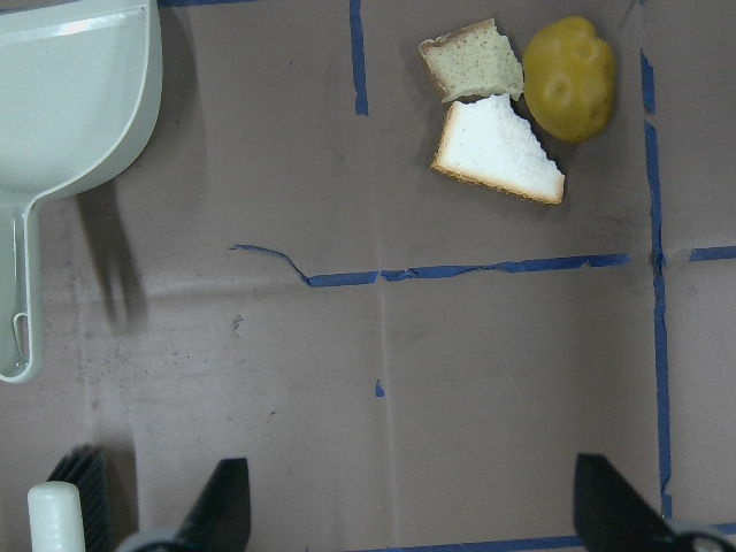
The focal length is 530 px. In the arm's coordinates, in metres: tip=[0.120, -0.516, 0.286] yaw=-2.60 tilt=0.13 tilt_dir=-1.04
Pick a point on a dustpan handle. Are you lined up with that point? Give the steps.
Dustpan handle: pixel (21, 327)
Spot straight below the gripper: (386, 351)
Error right in the image ~ -0.260 m
Error up in the image ~ 0.031 m
Image right, in the arm's axes = (cos(yaw), sin(yaw)) = (cos(-2.60), sin(-2.60)) = (-0.857, -0.516)
Image up, in the arm's axes = (-sin(yaw), cos(yaw)) = (0.516, -0.857)
Move = error right * image right + error up * image up = -0.260 * (-0.857, -0.516) + 0.031 * (0.516, -0.857) = (0.239, 0.108) m
Target = tip + move = (0.120, -0.516) + (0.239, 0.108) = (0.359, -0.408) m
Distance to move = sqrt(0.239**2 + 0.108**2) = 0.262 m
Lined up (within 0.02 m)? 0.262 >= 0.02, so no
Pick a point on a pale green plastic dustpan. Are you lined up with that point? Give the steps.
Pale green plastic dustpan: pixel (81, 62)
Spot straight below the gripper: (386, 351)
Error right in the image ~ -0.245 m
Error up in the image ~ 0.242 m
Image right, in the arm's axes = (cos(yaw), sin(yaw)) = (cos(-2.60), sin(-2.60)) = (-0.857, -0.516)
Image up, in the arm's axes = (-sin(yaw), cos(yaw)) = (0.516, -0.857)
Move = error right * image right + error up * image up = -0.245 * (-0.857, -0.516) + 0.242 * (0.516, -0.857) = (0.335, -0.081) m
Target = tip + move = (0.120, -0.516) + (0.335, -0.081) = (0.455, -0.597) m
Distance to move = sqrt(0.335**2 + (-0.081)**2) = 0.345 m
Lined up (within 0.02 m)? 0.345 >= 0.02, so no
